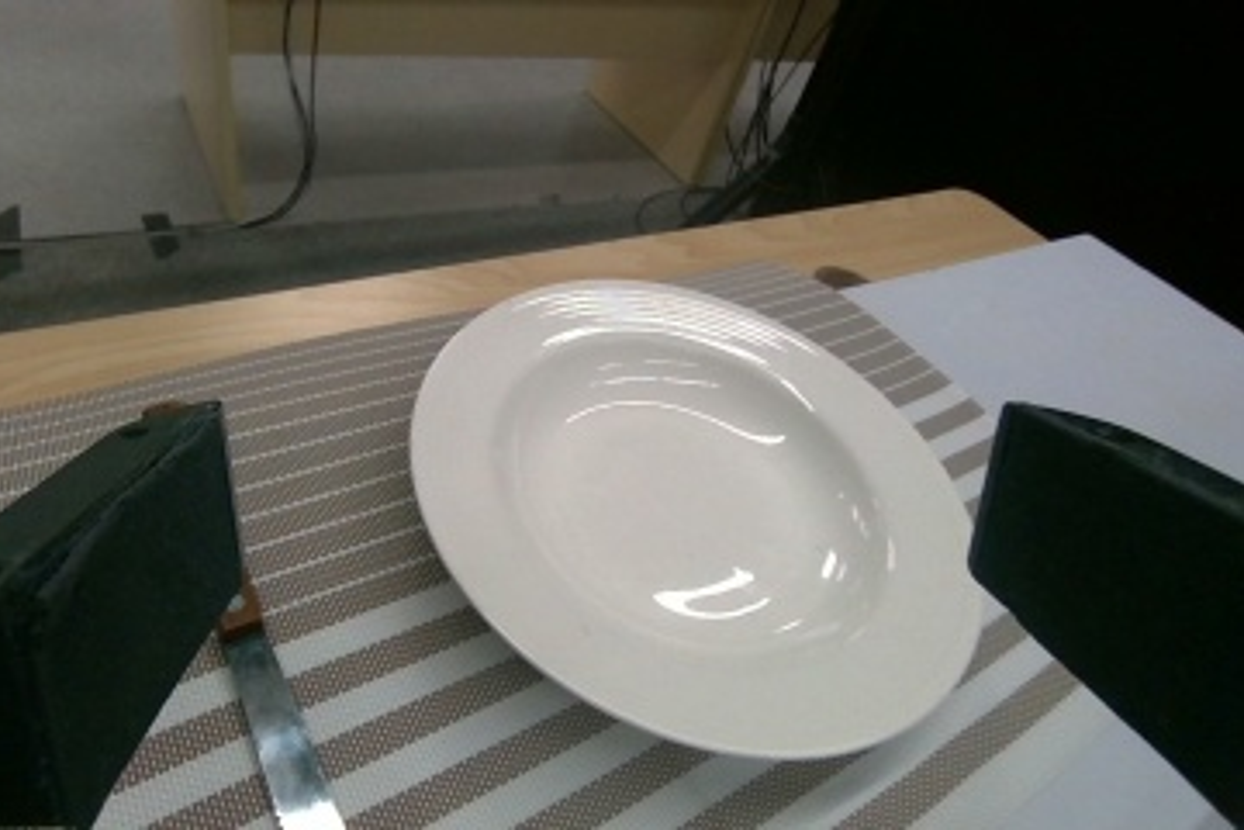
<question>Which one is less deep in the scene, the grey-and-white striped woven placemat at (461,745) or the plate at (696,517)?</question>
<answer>the grey-and-white striped woven placemat</answer>
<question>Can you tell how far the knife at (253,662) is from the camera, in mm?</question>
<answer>227 mm</answer>
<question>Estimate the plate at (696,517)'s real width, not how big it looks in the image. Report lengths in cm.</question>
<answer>20.6 cm</answer>
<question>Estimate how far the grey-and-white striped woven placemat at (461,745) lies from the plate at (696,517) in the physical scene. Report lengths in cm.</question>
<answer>12.7 cm</answer>
